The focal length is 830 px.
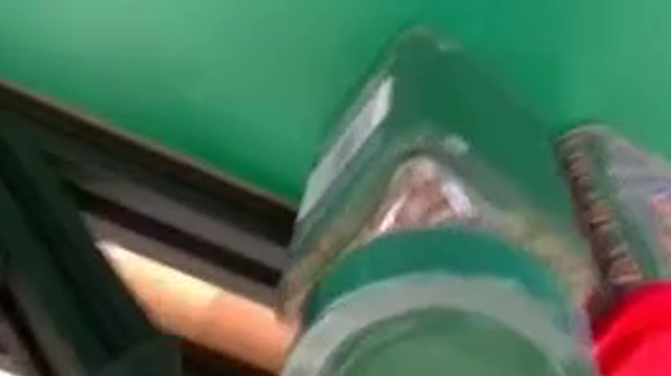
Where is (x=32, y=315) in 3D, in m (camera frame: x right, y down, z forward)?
(-0.059, 0.025, 0.164)

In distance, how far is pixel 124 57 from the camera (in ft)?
0.690

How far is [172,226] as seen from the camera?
8.50 inches

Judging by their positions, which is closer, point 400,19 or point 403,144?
point 403,144

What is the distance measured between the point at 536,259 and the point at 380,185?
2.8 cm

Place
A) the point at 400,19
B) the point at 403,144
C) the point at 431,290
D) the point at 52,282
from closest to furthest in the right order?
the point at 431,290, the point at 403,144, the point at 52,282, the point at 400,19

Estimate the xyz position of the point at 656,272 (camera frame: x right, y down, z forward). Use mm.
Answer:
(56, 15, 141)

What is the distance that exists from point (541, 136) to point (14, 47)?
131 millimetres

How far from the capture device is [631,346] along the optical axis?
0.451 feet

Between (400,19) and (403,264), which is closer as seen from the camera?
(403,264)

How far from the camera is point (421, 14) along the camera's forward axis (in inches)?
7.84

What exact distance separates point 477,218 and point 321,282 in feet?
0.081

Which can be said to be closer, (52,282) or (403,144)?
(403,144)

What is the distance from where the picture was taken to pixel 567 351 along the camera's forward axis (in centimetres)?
11.0

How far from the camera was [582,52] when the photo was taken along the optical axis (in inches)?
7.88

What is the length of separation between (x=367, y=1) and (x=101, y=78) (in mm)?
70

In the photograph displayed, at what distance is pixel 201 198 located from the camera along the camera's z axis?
0.216 meters

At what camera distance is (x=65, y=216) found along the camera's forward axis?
7.08 inches

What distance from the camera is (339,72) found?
20.8cm

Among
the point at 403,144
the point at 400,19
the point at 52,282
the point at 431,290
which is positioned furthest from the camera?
the point at 400,19

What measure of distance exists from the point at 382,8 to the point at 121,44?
6.5cm

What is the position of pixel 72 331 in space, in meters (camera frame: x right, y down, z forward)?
(-0.050, 0.028, 0.160)

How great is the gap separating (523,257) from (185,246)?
0.392ft
